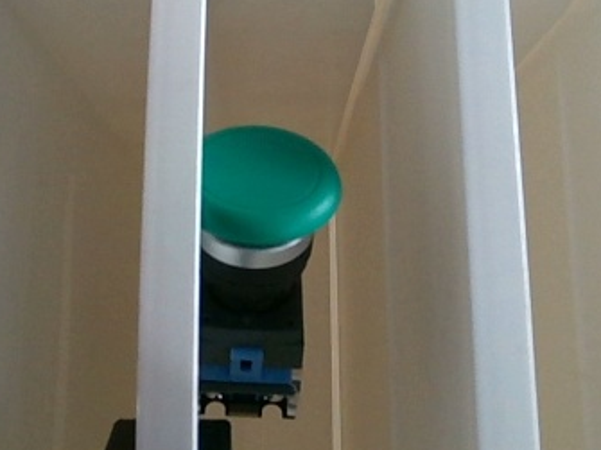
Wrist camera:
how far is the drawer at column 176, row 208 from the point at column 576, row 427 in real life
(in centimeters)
16.8
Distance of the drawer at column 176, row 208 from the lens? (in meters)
0.148
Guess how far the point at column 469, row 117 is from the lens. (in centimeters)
15.3
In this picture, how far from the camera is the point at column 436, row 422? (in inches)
6.5
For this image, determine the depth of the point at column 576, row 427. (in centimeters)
24.5
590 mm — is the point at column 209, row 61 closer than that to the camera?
yes
